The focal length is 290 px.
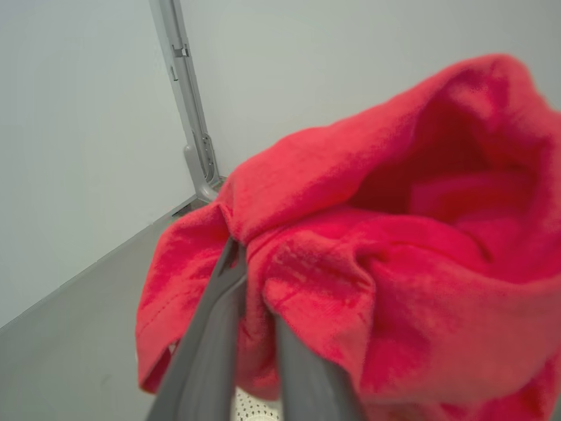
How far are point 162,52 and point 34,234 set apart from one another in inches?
20.98

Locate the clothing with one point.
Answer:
(399, 234)

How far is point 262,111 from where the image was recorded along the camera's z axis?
786 mm

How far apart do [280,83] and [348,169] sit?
2.290 ft

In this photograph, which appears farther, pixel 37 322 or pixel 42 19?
pixel 37 322

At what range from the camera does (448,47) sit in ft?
1.697

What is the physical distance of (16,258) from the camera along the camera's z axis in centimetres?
55.5

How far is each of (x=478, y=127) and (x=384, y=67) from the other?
0.583 metres

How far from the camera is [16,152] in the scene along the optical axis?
0.500 meters

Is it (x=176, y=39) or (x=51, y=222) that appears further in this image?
(x=176, y=39)

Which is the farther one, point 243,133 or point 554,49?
point 243,133

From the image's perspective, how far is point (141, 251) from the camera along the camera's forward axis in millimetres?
867

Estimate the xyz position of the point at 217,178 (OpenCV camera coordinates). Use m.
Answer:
(-0.227, -0.117, 1.019)

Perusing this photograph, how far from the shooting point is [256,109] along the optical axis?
79.2 centimetres

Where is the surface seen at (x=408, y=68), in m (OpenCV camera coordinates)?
(0.240, -0.267, 0.565)

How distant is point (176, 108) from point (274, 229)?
2.633 feet

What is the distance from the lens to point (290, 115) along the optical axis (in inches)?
29.53

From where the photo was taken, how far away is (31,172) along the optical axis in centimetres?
53.3
